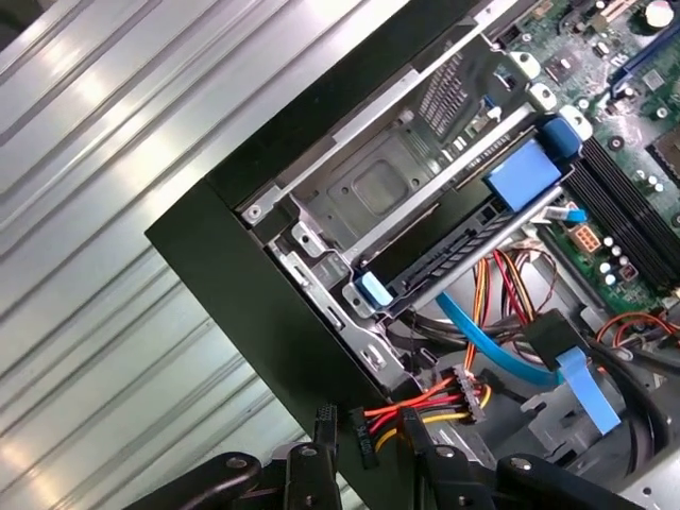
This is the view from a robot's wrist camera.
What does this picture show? It shows an open desktop computer case lying on a ribbed metal surface, with a black gripper reaching in from the bottom edge.
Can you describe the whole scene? An open computer case sits at an angle on a shiny, ribbed metal surface. Inside it are a metal drive cage, a green circuit board, and bundles of coloured wires along with a blue cable. Black gripper jaws are visible at the bottom, close to some black connectors.
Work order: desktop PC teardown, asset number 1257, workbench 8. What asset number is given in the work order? 1257
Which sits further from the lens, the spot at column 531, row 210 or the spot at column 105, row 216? the spot at column 105, row 216
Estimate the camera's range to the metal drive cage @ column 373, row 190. 34.0 centimeters
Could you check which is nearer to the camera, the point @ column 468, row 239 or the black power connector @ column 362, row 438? the black power connector
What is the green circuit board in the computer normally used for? Connecting the computer's components
